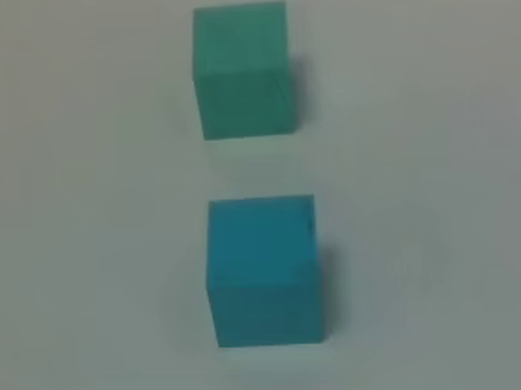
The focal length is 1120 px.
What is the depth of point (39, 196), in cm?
45.4
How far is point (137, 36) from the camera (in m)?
0.510
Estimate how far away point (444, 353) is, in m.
0.398
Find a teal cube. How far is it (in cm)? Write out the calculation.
Position in the image: (244, 85)
Endpoints: (237, 6), (249, 135)
Size in pixels = sqrt((249 - 237)^2 + (135 - 6)^2) = 130 px
Physical size ≈ 5.1 cm
Depth = focal length * physical size / size in pixels = 1120 * 5.1 / 130 = 43.9 cm
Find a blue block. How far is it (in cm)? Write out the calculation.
Position in the image: (261, 239)
Endpoints: (259, 198), (268, 344)
Size in pixels = sqrt((268 - 259)^2 + (344 - 198)^2) = 146 px
Physical size ≈ 5.2 cm
Depth = focal length * physical size / size in pixels = 1120 * 5.2 / 146 = 39.9 cm
